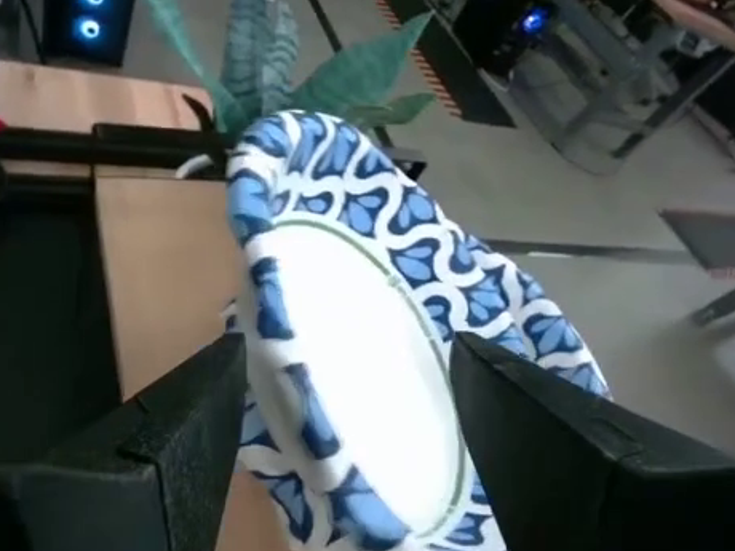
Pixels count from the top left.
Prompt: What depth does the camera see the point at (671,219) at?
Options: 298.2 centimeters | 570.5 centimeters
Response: 298.2 centimeters

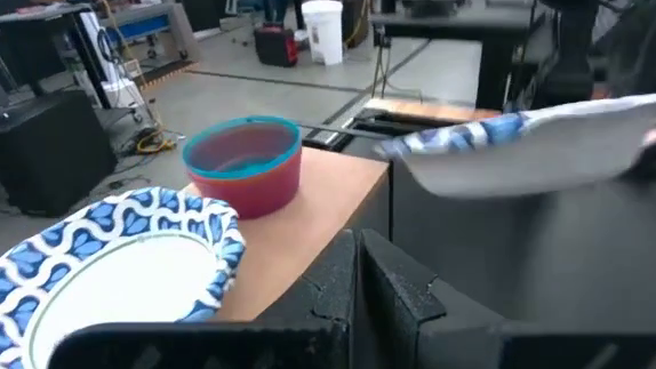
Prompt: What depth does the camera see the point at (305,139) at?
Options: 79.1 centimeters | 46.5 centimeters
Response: 79.1 centimeters

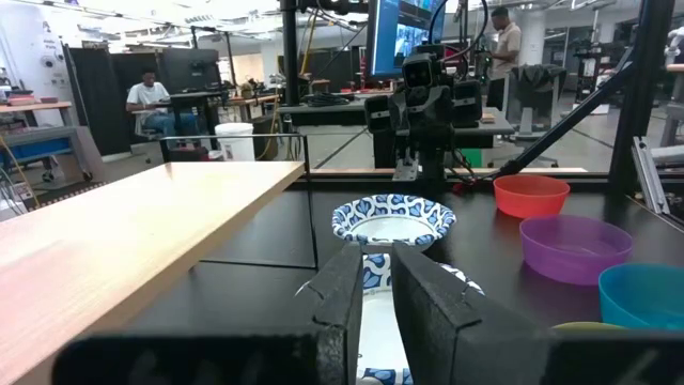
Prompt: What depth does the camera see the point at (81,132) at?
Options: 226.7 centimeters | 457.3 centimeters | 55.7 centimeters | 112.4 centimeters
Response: 457.3 centimeters

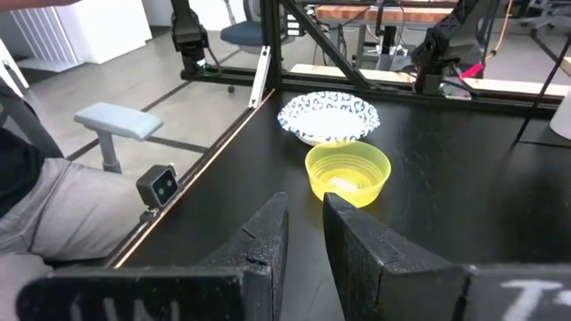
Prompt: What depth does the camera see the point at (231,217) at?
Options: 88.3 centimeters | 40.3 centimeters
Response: 40.3 centimeters

